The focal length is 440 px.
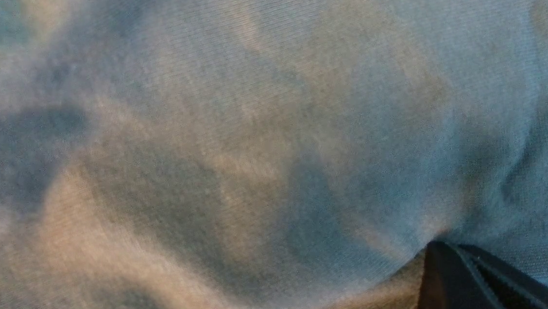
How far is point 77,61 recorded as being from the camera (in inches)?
3.50

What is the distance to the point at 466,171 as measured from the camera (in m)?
0.10

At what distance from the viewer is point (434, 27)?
0.10 m

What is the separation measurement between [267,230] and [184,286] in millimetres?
22

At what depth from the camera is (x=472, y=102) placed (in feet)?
0.32

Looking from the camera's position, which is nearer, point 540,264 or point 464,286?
point 464,286

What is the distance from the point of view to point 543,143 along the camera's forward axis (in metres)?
0.10

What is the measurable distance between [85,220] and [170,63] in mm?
37

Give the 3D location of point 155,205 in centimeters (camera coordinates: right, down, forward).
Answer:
(-2.5, 1.1, 9.5)

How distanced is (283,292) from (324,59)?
5.3 cm

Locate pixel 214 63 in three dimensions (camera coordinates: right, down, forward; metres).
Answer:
(-0.012, -0.019, 0.092)

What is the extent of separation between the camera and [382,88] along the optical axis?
0.10 m

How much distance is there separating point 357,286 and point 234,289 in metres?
0.03

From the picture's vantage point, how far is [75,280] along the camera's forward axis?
0.09 meters

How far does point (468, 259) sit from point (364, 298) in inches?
1.02

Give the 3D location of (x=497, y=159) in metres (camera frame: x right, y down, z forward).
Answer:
(0.053, 0.001, 0.102)

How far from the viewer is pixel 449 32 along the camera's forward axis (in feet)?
0.32

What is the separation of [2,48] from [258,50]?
49 millimetres

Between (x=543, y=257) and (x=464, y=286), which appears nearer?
(x=464, y=286)

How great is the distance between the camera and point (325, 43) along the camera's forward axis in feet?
0.31
